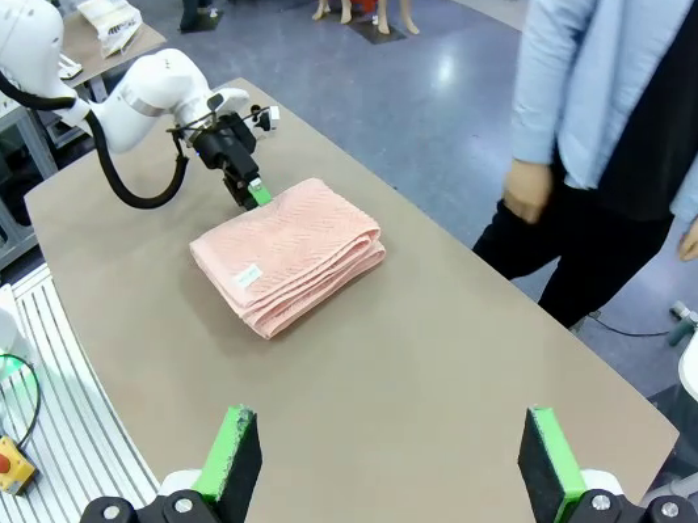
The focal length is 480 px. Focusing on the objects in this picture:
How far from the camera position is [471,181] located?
2.143m

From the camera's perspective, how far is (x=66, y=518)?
611 mm

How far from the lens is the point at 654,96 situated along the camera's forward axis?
54.9 cm

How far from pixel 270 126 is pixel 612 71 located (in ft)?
1.774

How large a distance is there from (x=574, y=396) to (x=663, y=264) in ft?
5.468

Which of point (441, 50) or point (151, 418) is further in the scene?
point (441, 50)

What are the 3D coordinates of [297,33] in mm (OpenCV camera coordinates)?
(-395, -1667, 3174)

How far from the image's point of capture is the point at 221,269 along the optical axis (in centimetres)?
66.8

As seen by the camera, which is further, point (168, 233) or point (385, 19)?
point (385, 19)

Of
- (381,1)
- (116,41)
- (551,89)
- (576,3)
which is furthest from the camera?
(381,1)

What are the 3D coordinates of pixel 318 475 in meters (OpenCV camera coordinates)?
(-0.041, 0.265, 0.547)

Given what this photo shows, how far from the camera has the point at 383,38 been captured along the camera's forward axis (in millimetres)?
3091

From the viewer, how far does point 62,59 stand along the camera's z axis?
153.0 cm

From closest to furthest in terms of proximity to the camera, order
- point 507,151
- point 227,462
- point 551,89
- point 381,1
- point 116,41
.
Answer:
1. point 227,462
2. point 551,89
3. point 116,41
4. point 507,151
5. point 381,1

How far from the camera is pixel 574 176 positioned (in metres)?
0.692

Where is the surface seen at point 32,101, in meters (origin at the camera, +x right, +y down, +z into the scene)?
(-0.474, -0.242, 0.566)

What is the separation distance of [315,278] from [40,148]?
1537mm

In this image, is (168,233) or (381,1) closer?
(168,233)

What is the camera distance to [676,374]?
4.923 ft

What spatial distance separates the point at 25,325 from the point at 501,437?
3.097 feet

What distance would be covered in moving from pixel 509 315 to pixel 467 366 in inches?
4.53

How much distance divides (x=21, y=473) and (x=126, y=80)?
678 millimetres

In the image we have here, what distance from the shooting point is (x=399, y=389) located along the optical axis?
0.616 meters
